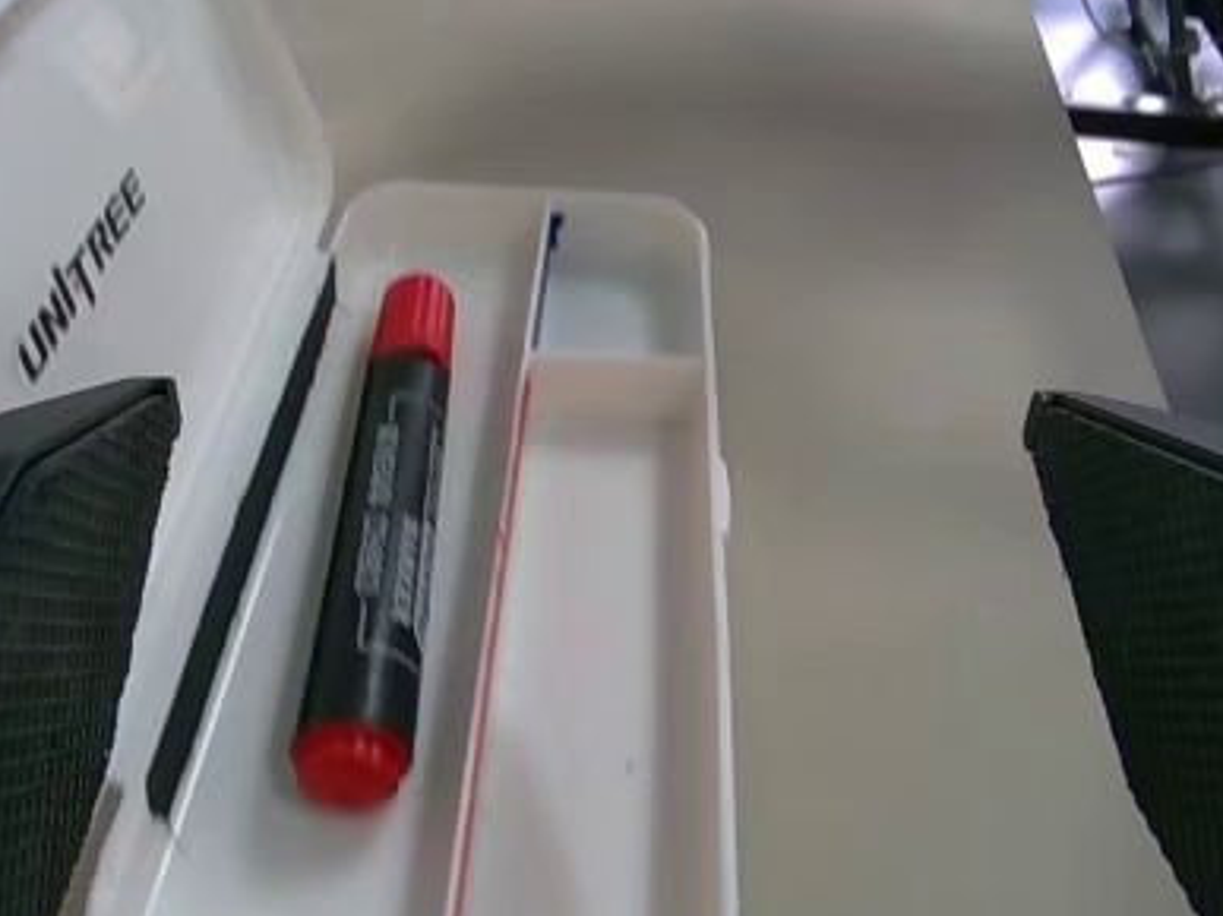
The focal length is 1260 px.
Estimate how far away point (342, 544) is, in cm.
21.4
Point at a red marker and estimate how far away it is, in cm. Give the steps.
Pixel: (374, 538)
Opposite edges: (336, 533), (433, 552)
Apparent size = sqrt((433 - 336)^2 + (552 - 533)^2) = 99 px
Real size: about 1.7 cm
Distance from the camera = focal length * real size / apparent size = 1260 * 1.7 / 99 = 21.6 cm
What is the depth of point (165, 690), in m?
0.190
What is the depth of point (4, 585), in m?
0.070
